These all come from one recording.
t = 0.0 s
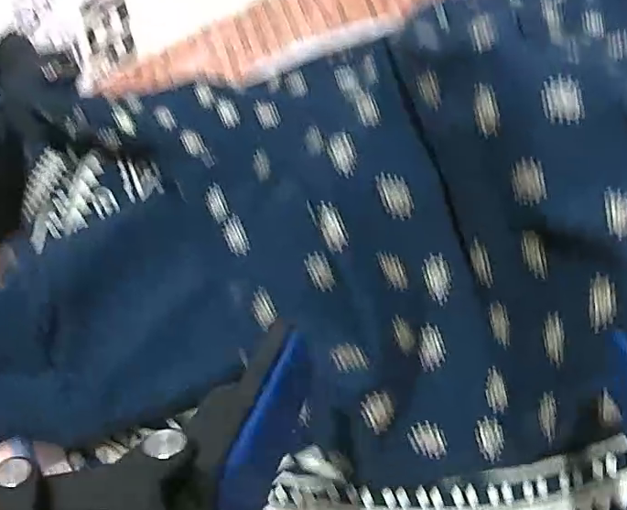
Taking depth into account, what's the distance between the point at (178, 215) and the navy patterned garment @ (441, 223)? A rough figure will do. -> 134 millimeters
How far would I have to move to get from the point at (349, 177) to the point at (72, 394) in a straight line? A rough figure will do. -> 152 millimeters
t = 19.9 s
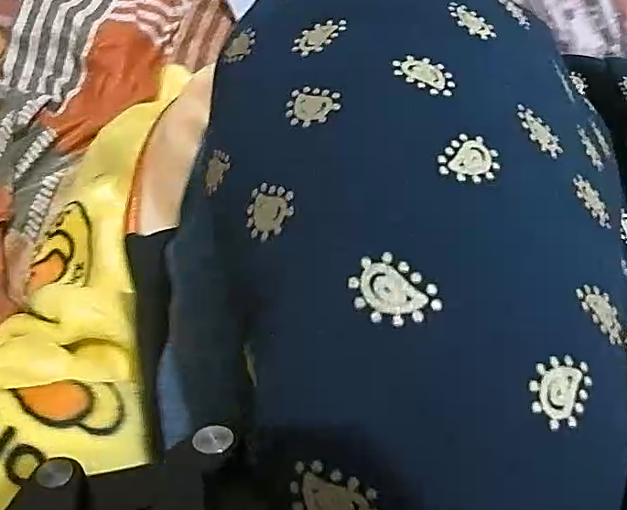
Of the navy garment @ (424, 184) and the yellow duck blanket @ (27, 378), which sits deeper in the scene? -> the yellow duck blanket
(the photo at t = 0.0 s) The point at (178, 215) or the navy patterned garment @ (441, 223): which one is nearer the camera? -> the navy patterned garment @ (441, 223)
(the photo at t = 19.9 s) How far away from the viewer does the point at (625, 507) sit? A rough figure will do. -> 71 millimeters
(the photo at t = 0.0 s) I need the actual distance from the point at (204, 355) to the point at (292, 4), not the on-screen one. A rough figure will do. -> 240 millimeters
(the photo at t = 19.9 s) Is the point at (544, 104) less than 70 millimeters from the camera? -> no
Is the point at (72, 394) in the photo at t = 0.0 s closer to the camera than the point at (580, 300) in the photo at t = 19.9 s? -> no
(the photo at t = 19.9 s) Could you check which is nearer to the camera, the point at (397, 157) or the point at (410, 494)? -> the point at (410, 494)
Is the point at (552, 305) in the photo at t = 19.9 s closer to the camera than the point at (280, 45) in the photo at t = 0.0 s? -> yes
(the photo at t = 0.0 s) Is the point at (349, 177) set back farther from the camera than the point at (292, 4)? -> no
